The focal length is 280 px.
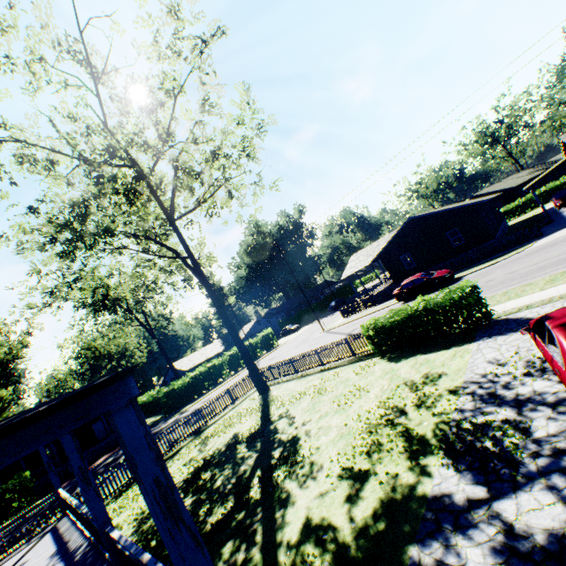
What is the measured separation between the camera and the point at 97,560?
708 centimetres

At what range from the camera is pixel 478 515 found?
4445mm

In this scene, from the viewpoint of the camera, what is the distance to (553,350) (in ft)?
17.4

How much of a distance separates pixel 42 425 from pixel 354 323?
90.6 ft

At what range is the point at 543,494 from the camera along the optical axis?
4238mm

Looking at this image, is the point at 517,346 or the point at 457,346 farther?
the point at 457,346

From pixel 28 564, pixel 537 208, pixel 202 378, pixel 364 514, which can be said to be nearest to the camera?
pixel 364 514

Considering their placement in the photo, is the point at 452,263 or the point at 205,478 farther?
the point at 452,263

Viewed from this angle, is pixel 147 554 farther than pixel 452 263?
No

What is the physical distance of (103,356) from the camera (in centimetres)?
5512

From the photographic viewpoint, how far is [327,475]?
7281 millimetres

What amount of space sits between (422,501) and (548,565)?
76.8 inches

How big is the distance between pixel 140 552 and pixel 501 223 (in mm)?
44123

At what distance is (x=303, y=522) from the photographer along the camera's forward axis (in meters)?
6.21

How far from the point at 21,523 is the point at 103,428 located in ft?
62.5

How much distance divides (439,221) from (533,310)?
65.6ft

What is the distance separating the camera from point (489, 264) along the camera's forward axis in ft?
69.6

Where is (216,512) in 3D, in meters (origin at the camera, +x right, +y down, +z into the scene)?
(-1.98, 6.79, 8.38)

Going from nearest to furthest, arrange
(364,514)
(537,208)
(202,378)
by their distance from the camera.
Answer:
(364,514) → (202,378) → (537,208)

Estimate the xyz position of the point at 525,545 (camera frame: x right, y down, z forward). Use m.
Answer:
(3.23, 3.49, 3.76)

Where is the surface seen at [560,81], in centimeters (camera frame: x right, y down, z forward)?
(4207, -3053, 4294)

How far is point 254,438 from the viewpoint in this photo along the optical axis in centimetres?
1234

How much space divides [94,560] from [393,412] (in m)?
8.84
